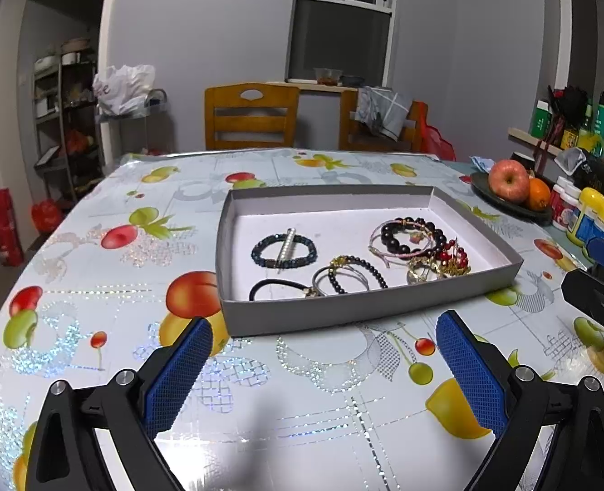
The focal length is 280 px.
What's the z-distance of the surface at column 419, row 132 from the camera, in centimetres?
114.7 centimetres.
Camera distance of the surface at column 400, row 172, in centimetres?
53.8 centimetres.
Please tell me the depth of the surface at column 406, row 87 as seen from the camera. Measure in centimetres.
123.4 centimetres.
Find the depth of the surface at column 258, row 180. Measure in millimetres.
452 millimetres.
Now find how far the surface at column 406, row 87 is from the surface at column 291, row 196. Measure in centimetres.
130.2 centimetres.
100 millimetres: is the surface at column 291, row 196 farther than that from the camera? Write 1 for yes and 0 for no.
1
